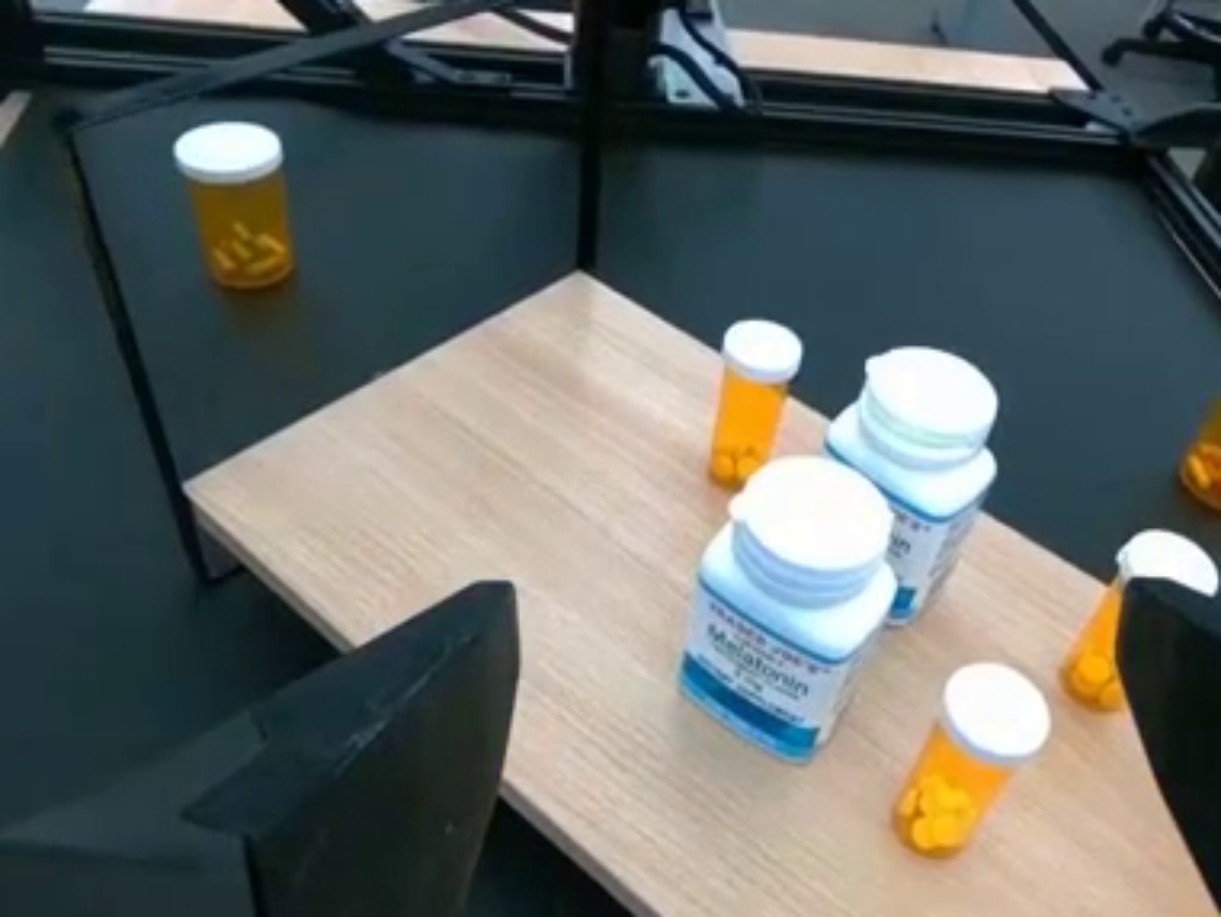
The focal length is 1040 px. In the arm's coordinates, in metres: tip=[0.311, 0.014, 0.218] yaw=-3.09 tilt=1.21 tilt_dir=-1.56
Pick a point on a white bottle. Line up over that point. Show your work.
White bottle: pixel (793, 578)
Where the gripper would land: below the image
Gap right in the image ~ 0.019 m
Gap up in the image ~ 0.101 m
Image right, in the arm's axes = (cos(yaw), sin(yaw)) = (cos(-3.09), sin(-3.09)) = (-0.999, -0.052)
Image up, in the arm's axes = (-sin(yaw), cos(yaw)) = (0.052, -0.999)
Move = gap right * image right + gap up * image up = 0.019 * (-0.999, -0.052) + 0.101 * (0.052, -0.999) = (-0.014, -0.102) m
New position = tip + move = (0.311, 0.014) + (-0.014, -0.102) = (0.297, -0.088) m
Distance to move = sqrt((-0.014)**2 + (-0.102)**2) = 0.103 m
Lined up to begin with (within 0.02 m)? 0.103 >= 0.02, so no
